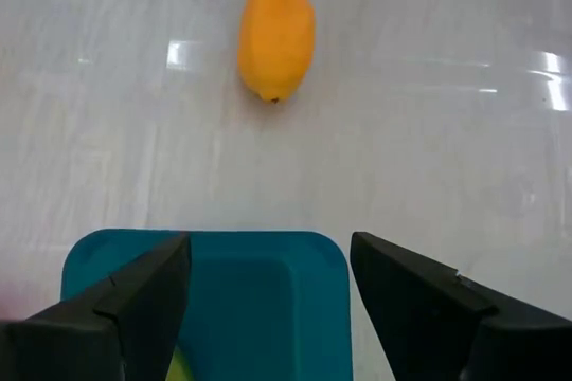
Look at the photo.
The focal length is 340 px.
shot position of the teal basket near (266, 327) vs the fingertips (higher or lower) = Lower.
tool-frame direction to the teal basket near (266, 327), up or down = Down.
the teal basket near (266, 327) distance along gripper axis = 0.073 m.
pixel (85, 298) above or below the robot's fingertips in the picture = Below.
